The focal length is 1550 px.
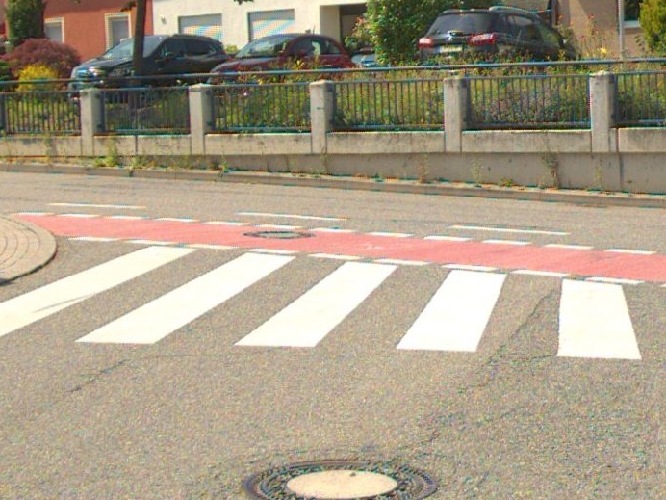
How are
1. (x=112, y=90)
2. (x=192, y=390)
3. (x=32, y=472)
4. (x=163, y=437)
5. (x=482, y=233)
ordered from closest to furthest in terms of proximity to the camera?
(x=32, y=472) → (x=163, y=437) → (x=192, y=390) → (x=482, y=233) → (x=112, y=90)

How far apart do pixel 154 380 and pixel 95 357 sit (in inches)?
37.2

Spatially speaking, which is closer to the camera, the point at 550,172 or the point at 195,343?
the point at 195,343

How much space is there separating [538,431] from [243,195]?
16.6 metres

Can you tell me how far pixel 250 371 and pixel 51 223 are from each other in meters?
10.0

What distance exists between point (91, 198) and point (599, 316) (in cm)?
1316

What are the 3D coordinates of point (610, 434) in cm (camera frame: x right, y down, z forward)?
(126, 81, 707)

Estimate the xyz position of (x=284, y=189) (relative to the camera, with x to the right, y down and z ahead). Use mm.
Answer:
(-759, -912, 24970)

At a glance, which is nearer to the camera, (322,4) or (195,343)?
(195,343)

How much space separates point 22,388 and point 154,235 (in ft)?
26.5

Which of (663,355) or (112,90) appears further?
(112,90)

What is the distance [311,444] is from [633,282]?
6.73 m

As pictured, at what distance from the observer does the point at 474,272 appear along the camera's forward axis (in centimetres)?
1365

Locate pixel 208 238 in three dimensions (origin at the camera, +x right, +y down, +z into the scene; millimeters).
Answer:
(-1273, -122, 16529)

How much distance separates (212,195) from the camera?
76.9ft

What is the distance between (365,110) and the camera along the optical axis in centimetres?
2607

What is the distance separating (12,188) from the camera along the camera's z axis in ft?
82.3

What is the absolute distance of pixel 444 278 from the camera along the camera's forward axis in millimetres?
13259

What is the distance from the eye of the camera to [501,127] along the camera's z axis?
24566 mm

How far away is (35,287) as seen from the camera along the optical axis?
12442 mm

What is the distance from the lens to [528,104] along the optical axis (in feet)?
79.9

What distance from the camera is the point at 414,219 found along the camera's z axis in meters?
19.5

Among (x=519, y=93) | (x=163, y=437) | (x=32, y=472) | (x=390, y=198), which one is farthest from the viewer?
(x=519, y=93)
